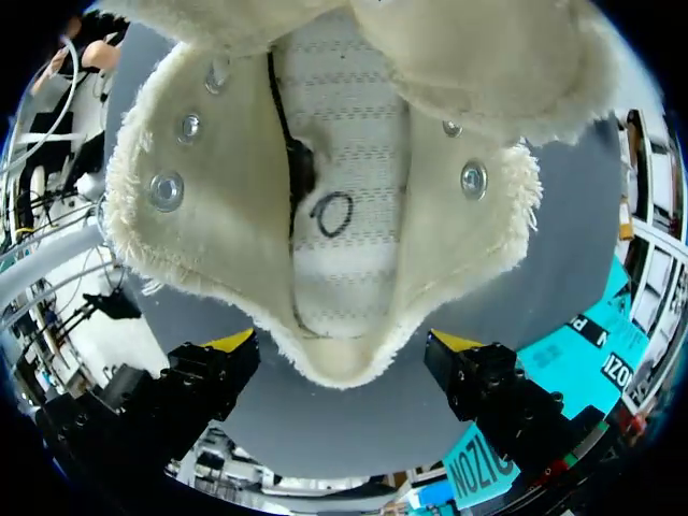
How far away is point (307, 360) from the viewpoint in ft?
0.388

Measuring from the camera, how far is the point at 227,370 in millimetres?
68

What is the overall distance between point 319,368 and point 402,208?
0.105 m

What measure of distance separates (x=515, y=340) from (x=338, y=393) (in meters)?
0.201

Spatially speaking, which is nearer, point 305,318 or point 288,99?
point 288,99

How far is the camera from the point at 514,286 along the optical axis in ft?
0.530

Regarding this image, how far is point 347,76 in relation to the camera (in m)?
0.105

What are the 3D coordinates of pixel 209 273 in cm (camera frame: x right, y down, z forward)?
(-4.1, 0.6, 6.1)

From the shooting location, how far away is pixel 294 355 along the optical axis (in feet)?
0.371

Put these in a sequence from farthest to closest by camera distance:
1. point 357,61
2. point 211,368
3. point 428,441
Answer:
1. point 428,441
2. point 357,61
3. point 211,368

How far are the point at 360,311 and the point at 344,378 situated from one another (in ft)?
0.146

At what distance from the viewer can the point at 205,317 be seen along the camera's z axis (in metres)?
0.153

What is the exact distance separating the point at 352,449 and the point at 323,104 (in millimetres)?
404

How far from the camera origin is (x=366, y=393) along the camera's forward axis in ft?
0.630

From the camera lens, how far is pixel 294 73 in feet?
0.332

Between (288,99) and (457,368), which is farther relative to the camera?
(288,99)

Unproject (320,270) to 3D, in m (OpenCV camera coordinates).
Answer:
(-0.013, 0.009, 0.132)

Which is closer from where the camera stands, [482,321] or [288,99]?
[288,99]

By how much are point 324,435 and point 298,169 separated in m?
0.300

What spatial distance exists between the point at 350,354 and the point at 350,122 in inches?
5.58

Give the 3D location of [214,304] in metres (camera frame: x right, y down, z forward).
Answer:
(-0.097, 0.037, 0.149)

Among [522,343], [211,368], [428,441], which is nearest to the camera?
[211,368]

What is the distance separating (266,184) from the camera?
0.093m
